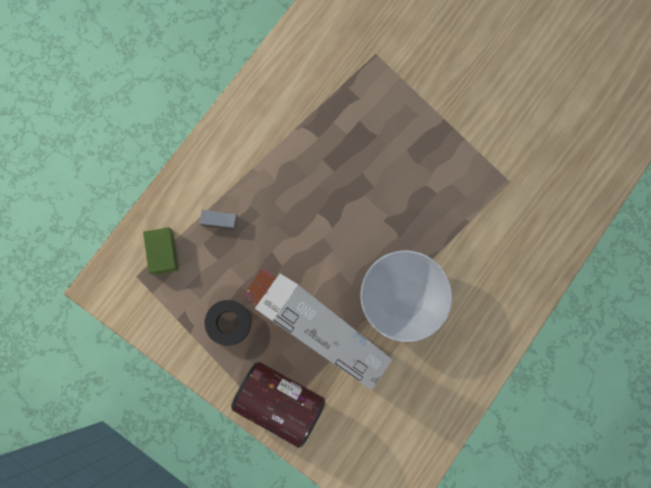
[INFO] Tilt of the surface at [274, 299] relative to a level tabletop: 44°
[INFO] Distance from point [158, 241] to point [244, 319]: 17 cm
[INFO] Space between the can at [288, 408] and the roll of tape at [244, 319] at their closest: 4 cm
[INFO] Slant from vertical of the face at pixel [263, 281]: 90°
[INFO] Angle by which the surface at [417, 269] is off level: 42°
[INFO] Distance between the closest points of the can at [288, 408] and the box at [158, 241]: 18 cm
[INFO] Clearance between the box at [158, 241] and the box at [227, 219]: 4 cm
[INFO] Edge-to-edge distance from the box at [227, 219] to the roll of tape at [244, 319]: 10 cm
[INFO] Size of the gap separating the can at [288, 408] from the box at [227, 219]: 19 cm
